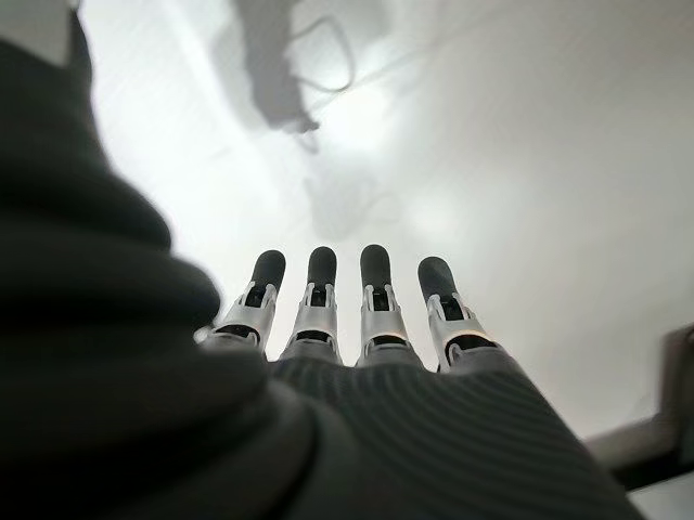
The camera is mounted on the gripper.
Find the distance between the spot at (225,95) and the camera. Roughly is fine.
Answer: Looks like 55 centimeters.
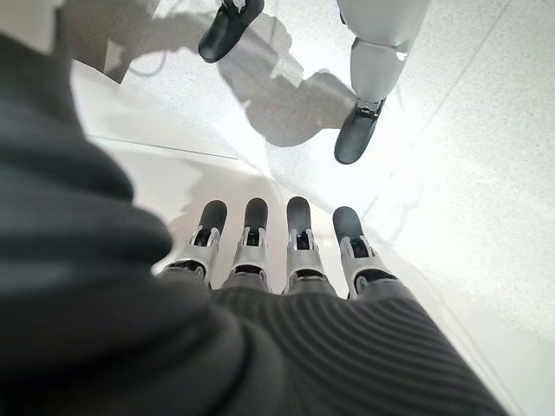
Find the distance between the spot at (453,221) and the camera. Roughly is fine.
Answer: Looks like 54 centimeters.
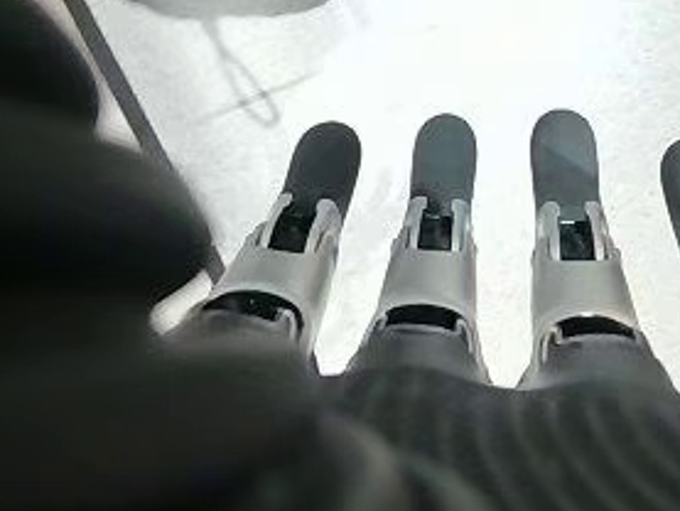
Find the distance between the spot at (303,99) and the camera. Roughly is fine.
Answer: Looks like 55 centimeters.
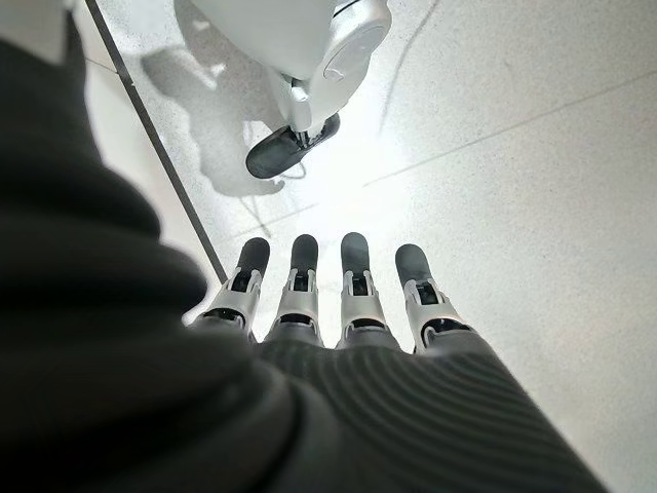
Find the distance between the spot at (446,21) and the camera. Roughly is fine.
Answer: Looks like 48 centimeters.
